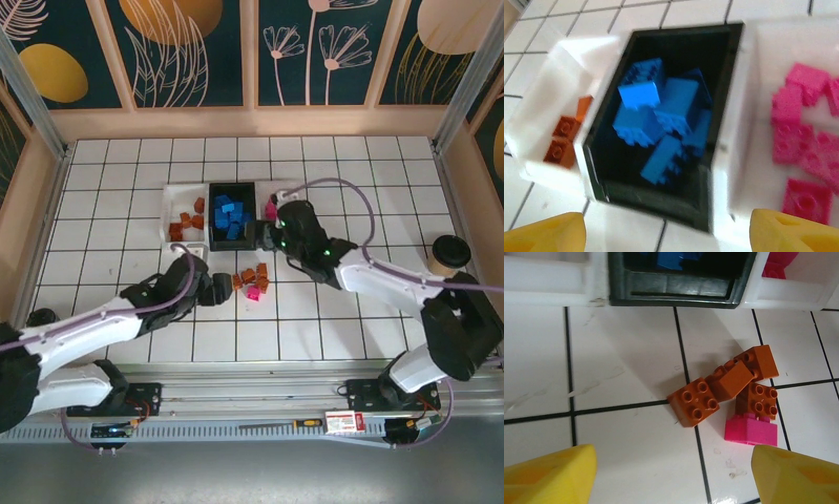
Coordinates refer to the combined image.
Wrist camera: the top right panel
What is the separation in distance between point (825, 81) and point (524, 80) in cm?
46.6

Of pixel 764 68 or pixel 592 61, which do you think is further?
pixel 592 61

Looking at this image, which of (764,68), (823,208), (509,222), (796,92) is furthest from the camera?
(509,222)

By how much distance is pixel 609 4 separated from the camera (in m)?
0.473

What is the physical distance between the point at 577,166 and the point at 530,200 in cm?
8.0

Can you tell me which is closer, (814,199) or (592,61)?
(814,199)

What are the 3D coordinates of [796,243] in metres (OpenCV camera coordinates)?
(0.032, 0.030, 0.066)

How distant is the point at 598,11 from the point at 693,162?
1.199 feet

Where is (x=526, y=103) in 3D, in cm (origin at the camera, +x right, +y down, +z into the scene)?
(-17.1, -2.6, 29.4)

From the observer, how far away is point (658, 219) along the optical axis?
25.4 centimetres

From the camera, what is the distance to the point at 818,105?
250mm

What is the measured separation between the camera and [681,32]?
0.827 feet

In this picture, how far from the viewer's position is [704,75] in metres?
0.292

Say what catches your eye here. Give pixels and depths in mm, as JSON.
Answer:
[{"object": "containers", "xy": [654, 205], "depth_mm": 223}]

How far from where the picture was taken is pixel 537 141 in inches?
12.20

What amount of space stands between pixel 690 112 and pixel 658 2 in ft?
0.903

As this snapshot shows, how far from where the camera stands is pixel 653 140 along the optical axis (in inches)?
9.83

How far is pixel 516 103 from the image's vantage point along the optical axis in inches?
17.00
